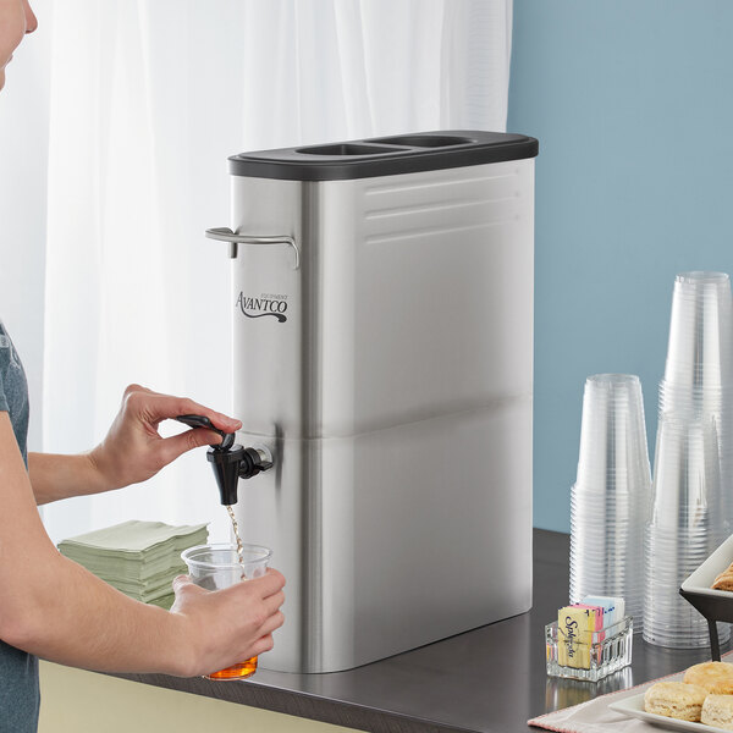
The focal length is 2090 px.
the stainless steel iced tea dispenser length estimate (metres) = 0.50
the stainless steel iced tea dispenser depth estimate (metres) = 2.01
lens-to-black dispenser lid distance (metres) = 1.98
the biscuit at 676,700 depth from viewpoint (metres) = 1.82
